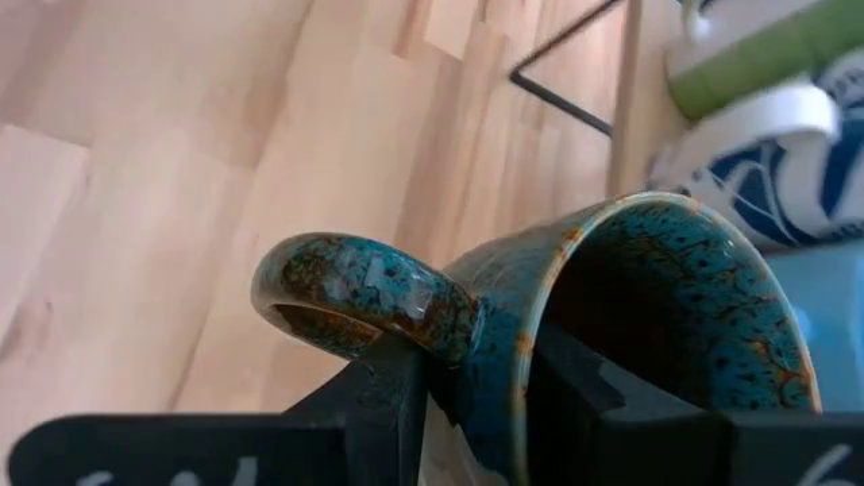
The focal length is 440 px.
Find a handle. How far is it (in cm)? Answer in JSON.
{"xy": [343, 289], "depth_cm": 7.7}
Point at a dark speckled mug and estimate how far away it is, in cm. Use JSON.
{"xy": [640, 272], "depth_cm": 13.1}
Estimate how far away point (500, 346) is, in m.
0.081
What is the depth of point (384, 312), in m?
0.078
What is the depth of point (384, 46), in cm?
36.2
